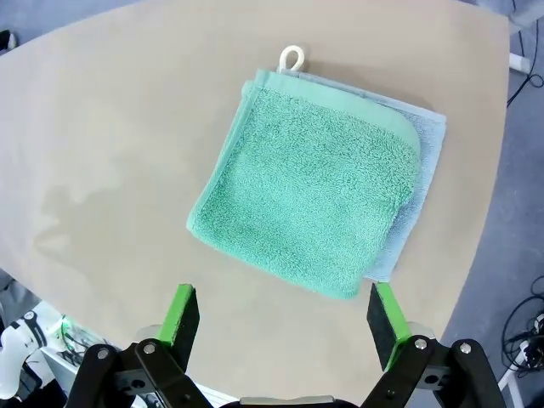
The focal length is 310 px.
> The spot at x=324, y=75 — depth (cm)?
28.3 centimetres
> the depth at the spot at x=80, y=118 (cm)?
39.3 centimetres
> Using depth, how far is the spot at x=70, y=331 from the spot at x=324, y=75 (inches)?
40.7 inches
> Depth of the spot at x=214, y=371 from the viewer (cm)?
45.6 centimetres
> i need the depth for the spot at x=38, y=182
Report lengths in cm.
47.1 centimetres
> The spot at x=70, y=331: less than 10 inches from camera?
no
